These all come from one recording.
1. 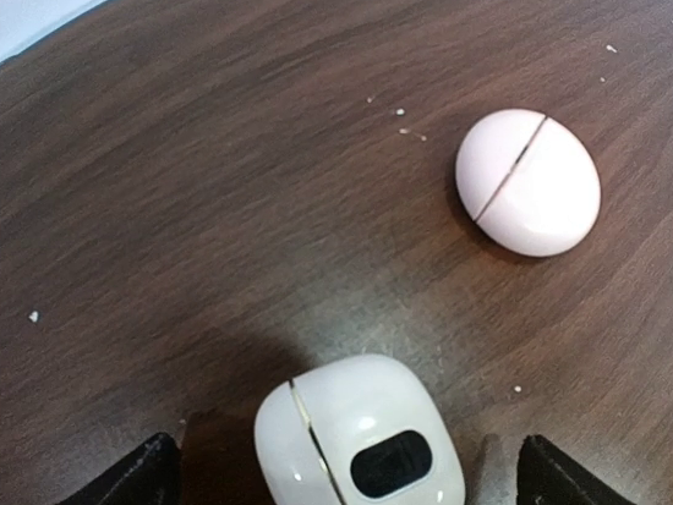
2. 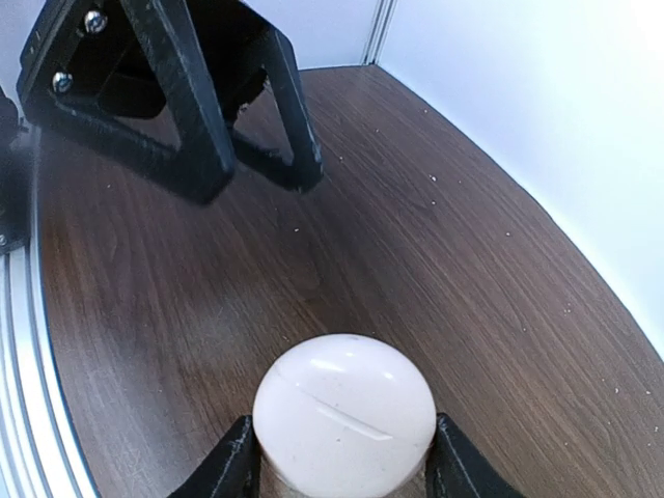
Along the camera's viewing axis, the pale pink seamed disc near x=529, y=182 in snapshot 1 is 11.2 centimeters out.
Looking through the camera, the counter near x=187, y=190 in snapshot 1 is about 12.6 centimeters away.
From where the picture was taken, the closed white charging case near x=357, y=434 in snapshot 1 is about 8.4 centimeters away.
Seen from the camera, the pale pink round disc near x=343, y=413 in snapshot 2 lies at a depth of 7.7 centimeters.
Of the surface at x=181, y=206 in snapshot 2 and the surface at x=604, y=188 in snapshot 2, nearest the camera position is the surface at x=181, y=206 in snapshot 2.
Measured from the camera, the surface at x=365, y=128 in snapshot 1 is 13.7 centimeters away.
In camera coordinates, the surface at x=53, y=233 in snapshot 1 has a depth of 11.9 centimeters.
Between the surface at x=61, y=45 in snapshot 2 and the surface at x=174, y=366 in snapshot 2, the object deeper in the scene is the surface at x=174, y=366 in snapshot 2.
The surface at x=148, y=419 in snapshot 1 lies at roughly 10.3 centimeters from the camera.
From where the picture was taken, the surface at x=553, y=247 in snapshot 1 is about 11.5 centimeters away.
